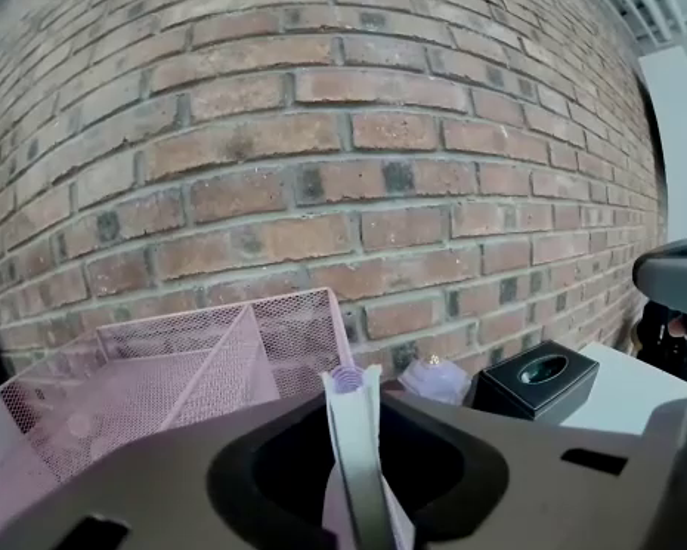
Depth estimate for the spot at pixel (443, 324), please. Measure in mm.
294 millimeters

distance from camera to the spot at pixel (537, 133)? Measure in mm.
269 millimeters

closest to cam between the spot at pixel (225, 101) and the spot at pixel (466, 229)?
the spot at pixel (225, 101)

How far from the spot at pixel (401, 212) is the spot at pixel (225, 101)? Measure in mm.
242 millimeters

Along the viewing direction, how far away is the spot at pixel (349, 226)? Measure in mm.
250 millimeters

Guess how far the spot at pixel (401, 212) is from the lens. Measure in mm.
256 millimeters

